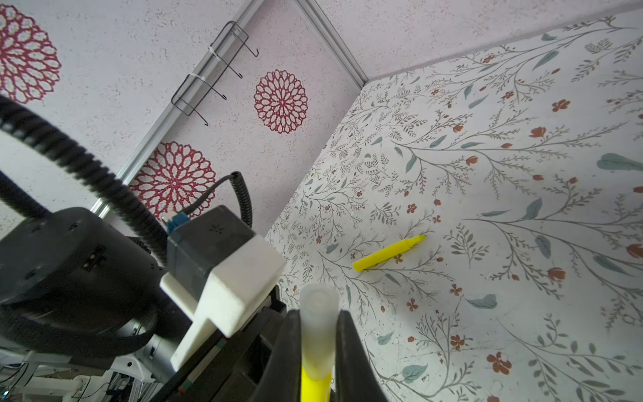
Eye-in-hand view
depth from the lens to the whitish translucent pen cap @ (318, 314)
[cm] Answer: 8.3cm
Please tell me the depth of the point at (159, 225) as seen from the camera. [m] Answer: 0.107m
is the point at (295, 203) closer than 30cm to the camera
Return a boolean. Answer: false
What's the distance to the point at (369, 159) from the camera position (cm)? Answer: 50.7cm
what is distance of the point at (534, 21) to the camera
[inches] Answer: 15.0in
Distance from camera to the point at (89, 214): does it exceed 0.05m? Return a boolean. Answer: true
